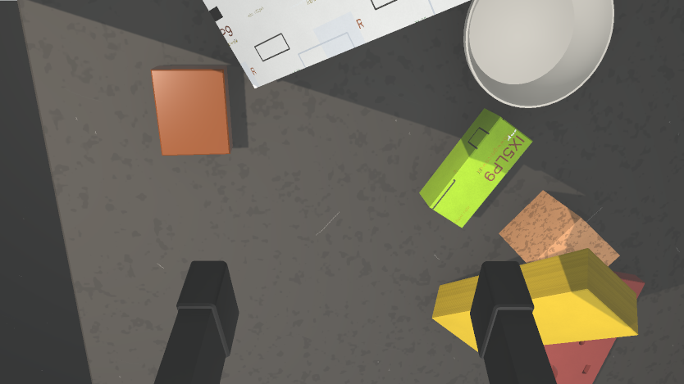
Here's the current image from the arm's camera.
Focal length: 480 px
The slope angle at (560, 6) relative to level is 0 deg.
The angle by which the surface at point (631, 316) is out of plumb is 39 deg.
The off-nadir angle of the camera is 23 deg.
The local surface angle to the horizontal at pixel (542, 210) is 90 deg.
